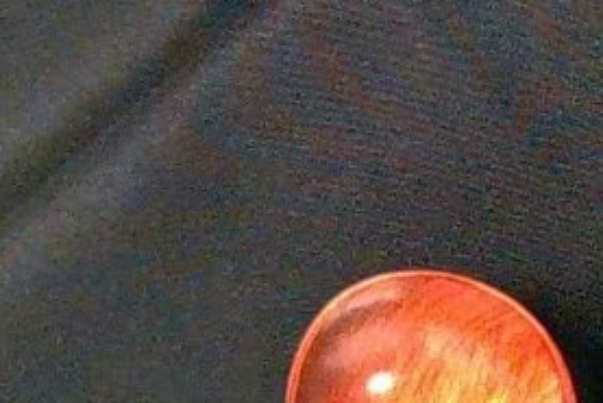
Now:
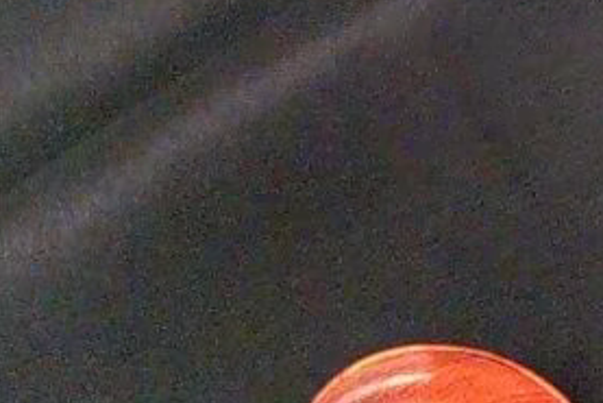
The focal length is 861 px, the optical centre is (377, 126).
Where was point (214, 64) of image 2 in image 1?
[219, 42]
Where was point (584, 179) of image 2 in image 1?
[583, 108]
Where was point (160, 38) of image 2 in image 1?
[168, 24]
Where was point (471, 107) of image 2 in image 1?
[465, 52]
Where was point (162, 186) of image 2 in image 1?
[182, 161]
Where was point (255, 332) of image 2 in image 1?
[280, 289]
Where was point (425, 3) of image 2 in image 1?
out of view
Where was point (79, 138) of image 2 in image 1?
[104, 126]
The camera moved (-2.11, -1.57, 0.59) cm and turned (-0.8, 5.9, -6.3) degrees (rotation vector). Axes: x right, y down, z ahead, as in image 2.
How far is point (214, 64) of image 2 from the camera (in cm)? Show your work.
Same point in image 1: (219, 42)
Lens distortion: small
With the camera's turn undone = (219, 42) rotated by (0.8, -5.9, 6.3) degrees = (136, 5)
Disparity in x = 136 - 214 = -78 px
Pixels from centre = 136 - 377 = -241 px
Depth = (focal length * move right - pixels from centre * move ahead) / disparity = (861 * (-2.11) - (-241) * 0.59) / (-78) = (-1816.71 - (-142.19)) / (-78) = -1674.52 / (-78) = 21.5 cm
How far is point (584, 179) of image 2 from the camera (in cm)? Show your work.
Same point in image 1: (583, 108)
Lens distortion: small
With the camera's turn undone = (583, 108) rotated by (0.8, -5.9, 6.3) degrees = (493, 114)
Disparity in x = 493 - 584 = -91 px
Pixels from centre = 493 - 377 = 116 px
Depth = (focal length * move right - pixels from centre * move ahead) / disparity = (861 * (-2.11) - 116 * 0.59) / (-91) = (-1816.71 - 68.44) / (-91) = -1885.15 / (-91) = 20.7 cm
